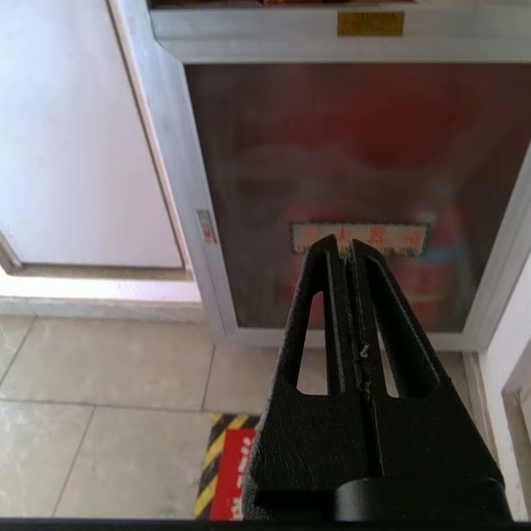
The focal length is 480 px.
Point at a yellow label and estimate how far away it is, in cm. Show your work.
Position in the image: (358, 23)
Opposite edges: (338, 23), (403, 23)
Span in the image = 403 - 338 = 65 px
Actual span ~ 8.9 cm
Distance from the camera = focal length * actual span / span in the image = 480 * 8.9 / 65 = 65.7 cm
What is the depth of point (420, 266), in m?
0.992
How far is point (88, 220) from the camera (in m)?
1.246
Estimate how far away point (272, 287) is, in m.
1.070
